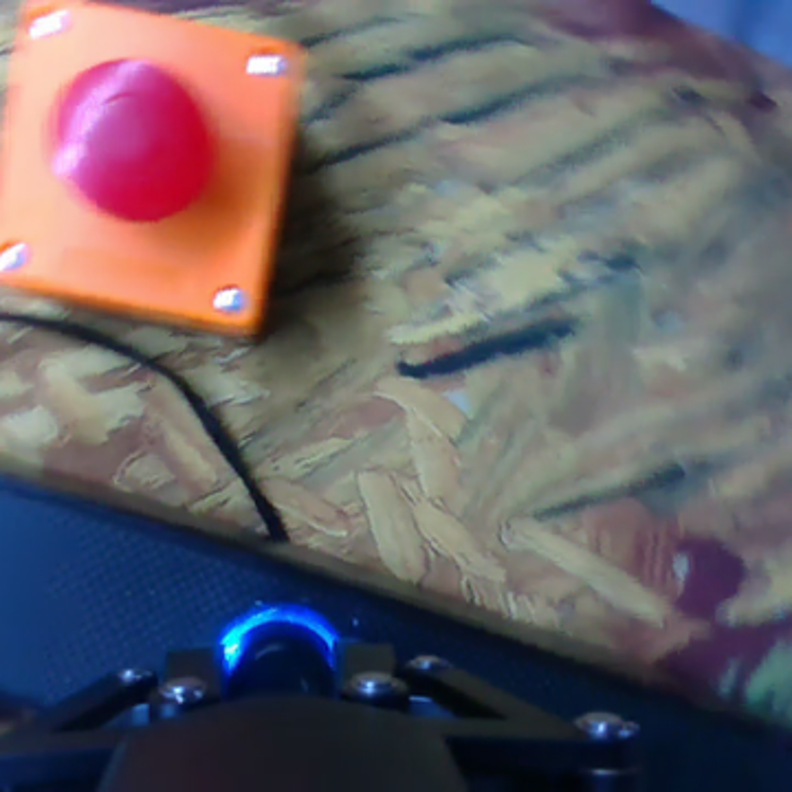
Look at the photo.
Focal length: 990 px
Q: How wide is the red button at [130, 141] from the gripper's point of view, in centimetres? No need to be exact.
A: Approx. 4cm.
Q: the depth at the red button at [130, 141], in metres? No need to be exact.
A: Approx. 0.24m.
